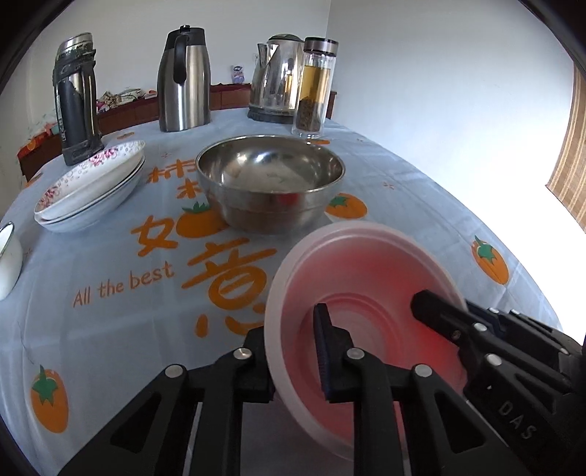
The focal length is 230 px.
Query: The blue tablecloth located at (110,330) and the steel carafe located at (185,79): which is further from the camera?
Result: steel carafe
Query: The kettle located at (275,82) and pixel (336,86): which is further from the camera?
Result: pixel (336,86)
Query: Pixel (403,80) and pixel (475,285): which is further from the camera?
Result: pixel (403,80)
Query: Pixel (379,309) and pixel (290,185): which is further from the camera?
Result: pixel (290,185)
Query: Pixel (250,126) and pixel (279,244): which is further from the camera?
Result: pixel (250,126)
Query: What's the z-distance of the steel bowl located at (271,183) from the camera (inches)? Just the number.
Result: 7.8
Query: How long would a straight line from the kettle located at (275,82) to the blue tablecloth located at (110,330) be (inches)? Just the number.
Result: 22.1
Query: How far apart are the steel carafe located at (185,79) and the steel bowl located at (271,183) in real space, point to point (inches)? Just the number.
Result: 14.1
